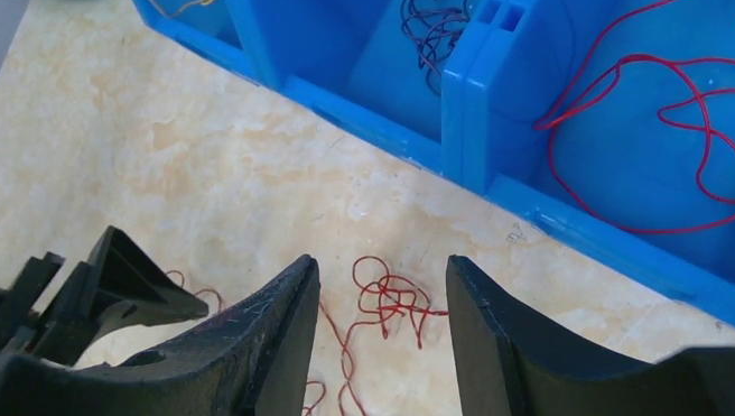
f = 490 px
Query: In this photo, does point 425,377 lie less than 20 centimeters from the point the shot was taken from?
Result: No
Query: What distance is point 124,79 from the camera at? Tell me briefly.
Result: That's 48.9 centimeters.
Query: For my depth test, please say which of point 340,301 and point 499,329 is the farther object. Tell me briefly.
Result: The farther one is point 340,301.
Query: Figure out the depth difference between point 378,15 and the closer point 236,327
Tell me briefly.
Result: 25.8 centimeters farther.
Query: what depth is point 471,25 at
Tell me briefly.
Result: It's 19.7 centimeters away.
